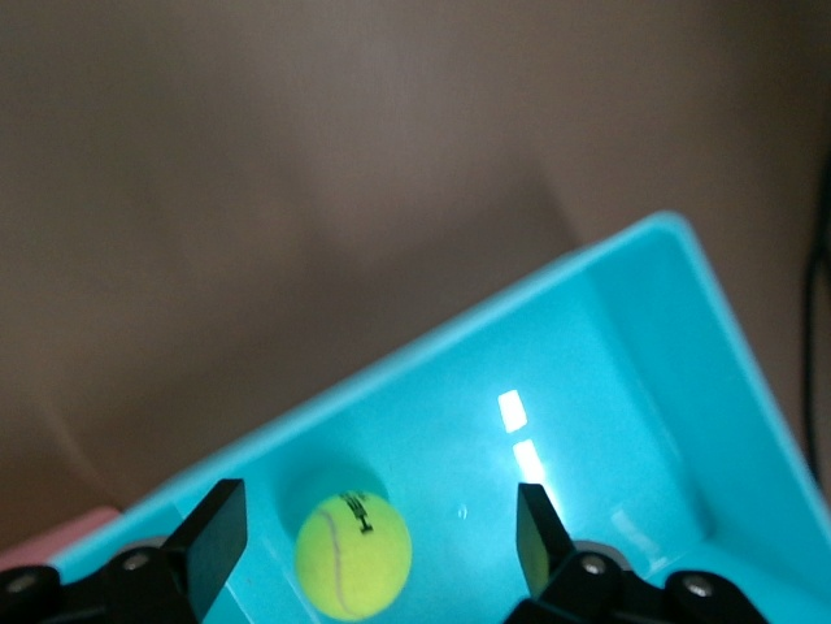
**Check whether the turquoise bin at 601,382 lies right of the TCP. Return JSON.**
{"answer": true}

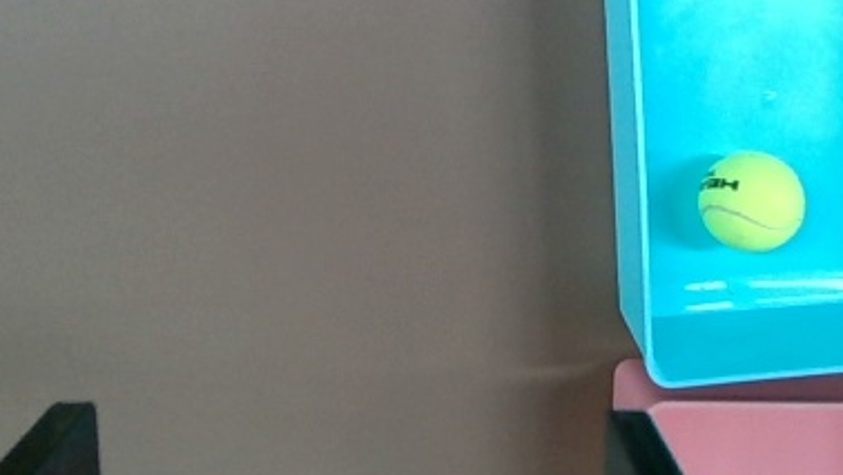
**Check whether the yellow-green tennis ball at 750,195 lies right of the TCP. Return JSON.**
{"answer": true}

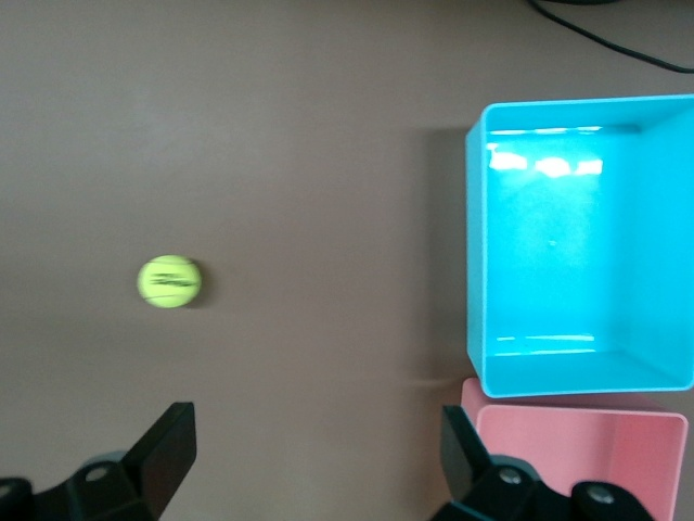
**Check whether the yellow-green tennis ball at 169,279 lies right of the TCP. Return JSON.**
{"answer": false}

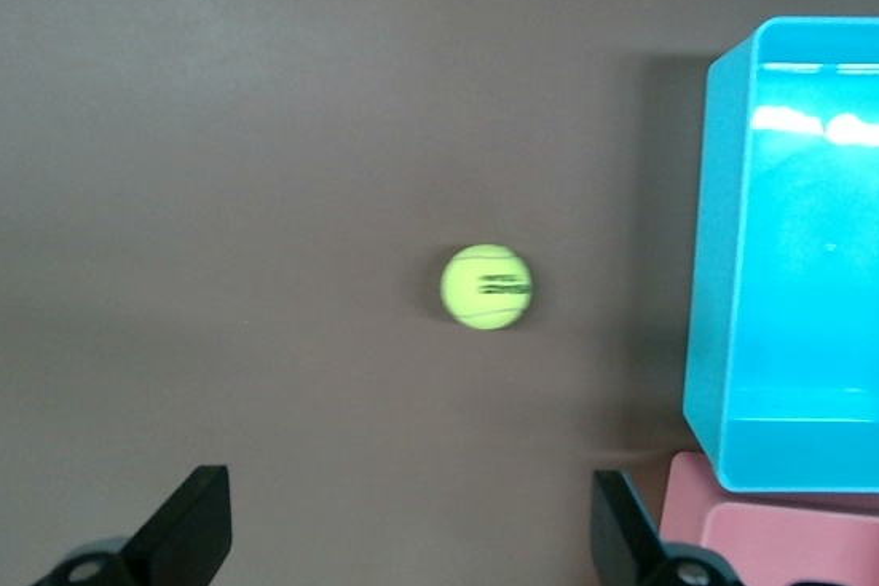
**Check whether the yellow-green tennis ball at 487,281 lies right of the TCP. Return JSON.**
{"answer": true}

